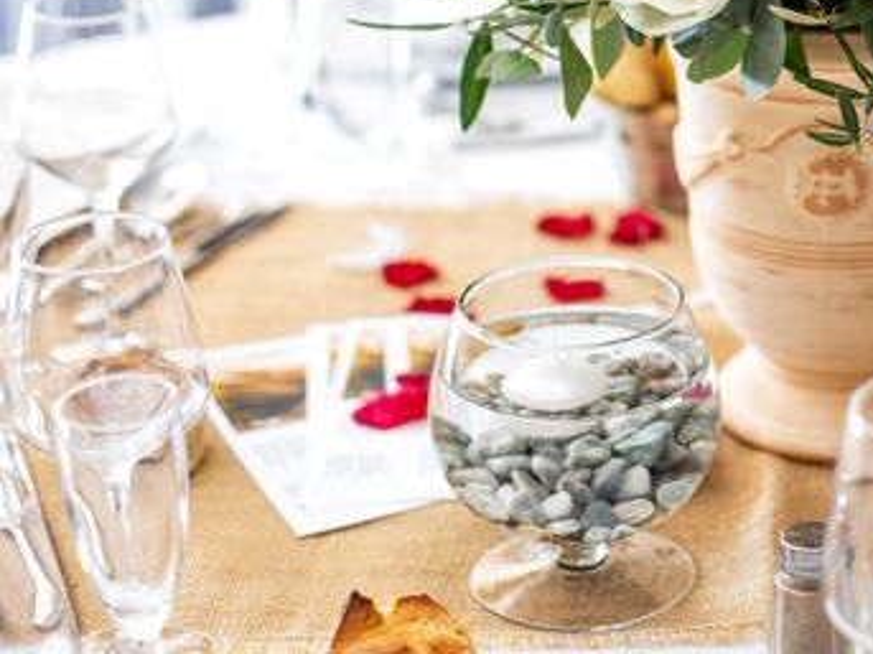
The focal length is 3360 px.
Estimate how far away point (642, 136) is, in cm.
179.7
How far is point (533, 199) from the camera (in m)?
1.85
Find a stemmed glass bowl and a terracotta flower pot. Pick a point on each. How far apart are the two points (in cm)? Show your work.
Stemmed glass bowl: at (576, 436), depth ≈ 139.1 cm
Terracotta flower pot: at (843, 230), depth ≈ 150.5 cm
Difference in the image plane ≈ 13.7 cm
Depth difference = 150.5 − 139.1 = 11.4 cm
Distance = √(difference in the image plane² + depth difference²) = √(13.7² + 11.4²) = 17.8 cm
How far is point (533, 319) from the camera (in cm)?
146.7
